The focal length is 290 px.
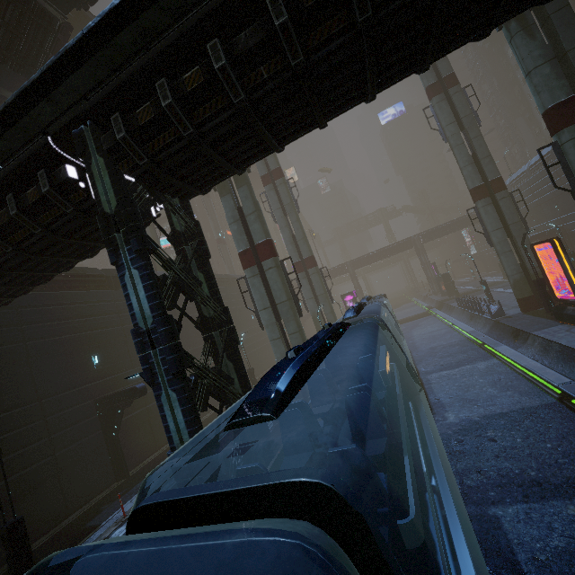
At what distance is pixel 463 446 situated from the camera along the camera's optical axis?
35.5 ft

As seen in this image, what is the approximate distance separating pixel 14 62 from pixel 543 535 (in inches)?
1258

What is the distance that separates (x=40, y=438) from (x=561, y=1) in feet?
101

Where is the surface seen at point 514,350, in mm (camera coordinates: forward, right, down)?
(16172, 12761, 3563)

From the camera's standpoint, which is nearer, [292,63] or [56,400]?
[292,63]

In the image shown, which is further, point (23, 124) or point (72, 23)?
point (72, 23)

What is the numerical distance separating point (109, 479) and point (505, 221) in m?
31.4

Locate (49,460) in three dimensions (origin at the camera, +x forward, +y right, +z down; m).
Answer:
(14.43, -11.93, 8.68)

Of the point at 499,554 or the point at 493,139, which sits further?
the point at 493,139

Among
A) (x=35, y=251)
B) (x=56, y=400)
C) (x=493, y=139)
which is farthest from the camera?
(x=493, y=139)

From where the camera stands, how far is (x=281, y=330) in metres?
16.0

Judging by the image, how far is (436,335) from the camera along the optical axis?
28969mm

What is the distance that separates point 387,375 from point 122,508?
558 inches

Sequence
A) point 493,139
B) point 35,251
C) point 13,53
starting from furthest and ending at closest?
point 493,139 > point 13,53 > point 35,251

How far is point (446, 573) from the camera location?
3.11m

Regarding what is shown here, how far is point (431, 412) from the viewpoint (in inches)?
557

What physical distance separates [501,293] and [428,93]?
23.0 m

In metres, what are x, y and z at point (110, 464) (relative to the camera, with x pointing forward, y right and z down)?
(17.12, -10.52, 10.52)

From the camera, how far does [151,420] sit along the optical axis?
809 inches

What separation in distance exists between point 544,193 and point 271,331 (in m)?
40.1

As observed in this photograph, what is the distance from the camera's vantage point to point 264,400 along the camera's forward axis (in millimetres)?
2959

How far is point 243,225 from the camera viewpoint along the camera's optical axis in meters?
16.7

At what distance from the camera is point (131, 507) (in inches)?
512
